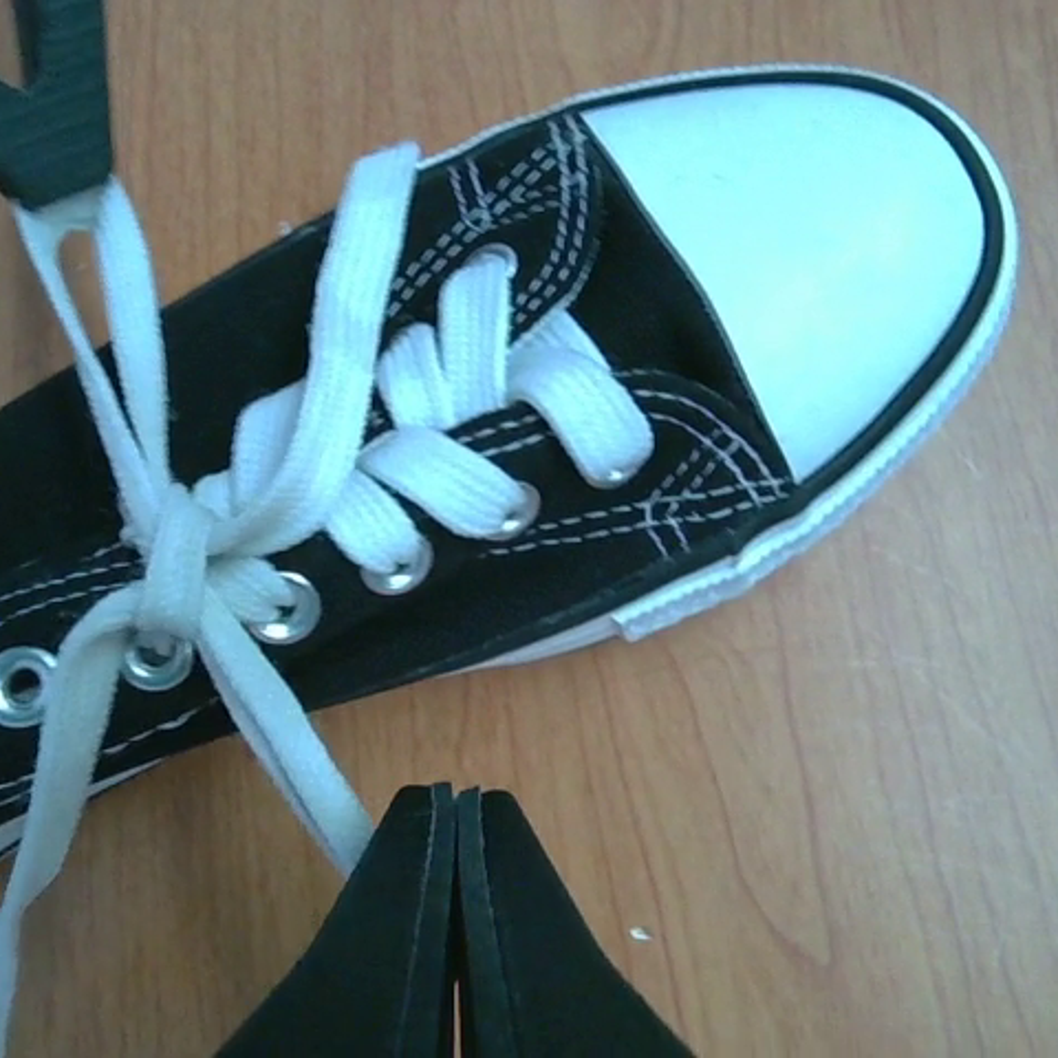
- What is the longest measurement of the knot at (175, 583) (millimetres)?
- 19 millimetres
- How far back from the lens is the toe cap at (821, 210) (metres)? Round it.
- 0.12 metres
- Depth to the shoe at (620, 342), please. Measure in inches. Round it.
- 5 inches
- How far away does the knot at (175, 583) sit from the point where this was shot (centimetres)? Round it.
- 11 centimetres
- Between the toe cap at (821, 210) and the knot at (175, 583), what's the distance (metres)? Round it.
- 0.10 metres
